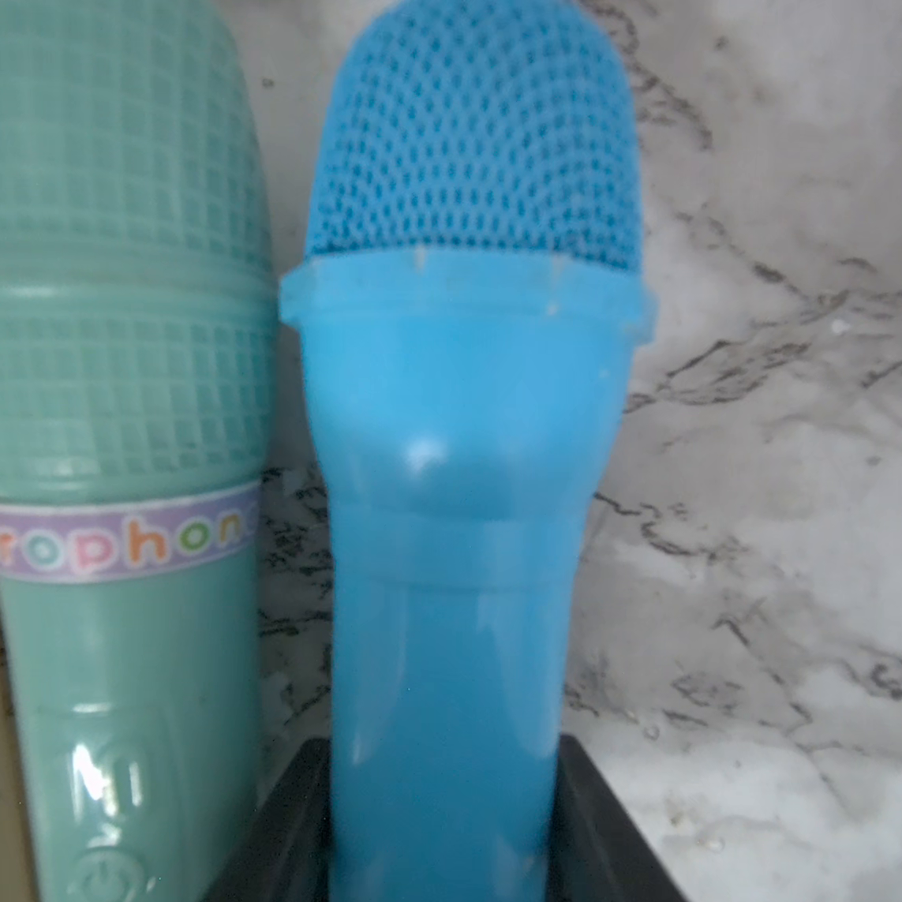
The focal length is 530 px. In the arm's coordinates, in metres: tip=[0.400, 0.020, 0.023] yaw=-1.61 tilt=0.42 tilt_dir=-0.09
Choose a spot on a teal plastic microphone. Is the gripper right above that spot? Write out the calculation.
Teal plastic microphone: at (92, 281)
Spot straight below the gripper: (427, 735)
Offset right in the image: about -0.039 m
Offset up in the image: about 0.072 m
Image right, in the arm's axes = (cos(yaw), sin(yaw)) = (cos(-1.61), sin(-1.61)) = (-0.039, -0.999)
Image up, in the arm's axes = (-sin(yaw), cos(yaw)) = (0.999, -0.039)
Move = offset right * image right + offset up * image up = -0.039 * (-0.039, -0.999) + 0.072 * (0.999, -0.039) = (0.073, 0.036) m
New position = tip + move = (0.400, 0.020) + (0.073, 0.036) = (0.473, 0.056) m
Distance to move = sqrt(0.073^2 + 0.036^2) = 0.081 m
Lined up (within 0.02 m)? 0.081 >= 0.02, so no
